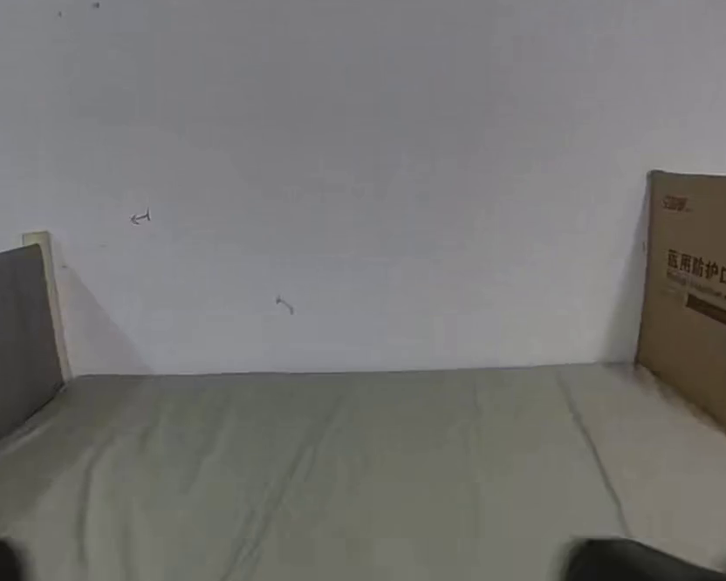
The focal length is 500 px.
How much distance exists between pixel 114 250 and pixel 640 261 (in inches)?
51.77

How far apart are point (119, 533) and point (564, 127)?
1200 millimetres

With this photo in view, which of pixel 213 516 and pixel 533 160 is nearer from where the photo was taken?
pixel 213 516

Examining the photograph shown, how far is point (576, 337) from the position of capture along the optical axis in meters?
1.204

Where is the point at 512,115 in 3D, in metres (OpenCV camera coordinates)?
(0.352, -0.402, 1.082)

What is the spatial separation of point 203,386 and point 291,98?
682 millimetres

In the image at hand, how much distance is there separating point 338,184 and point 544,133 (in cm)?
50.3

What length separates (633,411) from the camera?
36.51 inches

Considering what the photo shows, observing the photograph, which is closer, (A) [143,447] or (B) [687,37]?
(A) [143,447]

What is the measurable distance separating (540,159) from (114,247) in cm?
103.1

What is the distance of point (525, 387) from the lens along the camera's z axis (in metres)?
1.064

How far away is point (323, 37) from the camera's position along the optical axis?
3.348 feet

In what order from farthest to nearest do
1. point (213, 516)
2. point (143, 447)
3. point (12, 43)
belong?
1. point (12, 43)
2. point (143, 447)
3. point (213, 516)

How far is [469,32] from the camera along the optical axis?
103.5 centimetres

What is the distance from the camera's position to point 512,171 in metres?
1.110

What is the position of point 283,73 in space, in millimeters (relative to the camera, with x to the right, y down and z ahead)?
(-166, -486, 1033)

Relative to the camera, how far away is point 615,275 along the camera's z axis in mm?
1177

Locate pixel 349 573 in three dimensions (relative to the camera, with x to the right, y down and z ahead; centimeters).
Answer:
(-0.7, 33.1, 52.1)

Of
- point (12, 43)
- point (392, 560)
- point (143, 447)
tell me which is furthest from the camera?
point (12, 43)

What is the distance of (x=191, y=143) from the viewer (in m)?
1.052

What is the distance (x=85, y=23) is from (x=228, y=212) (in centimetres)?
60.5

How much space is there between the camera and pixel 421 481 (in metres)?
0.718
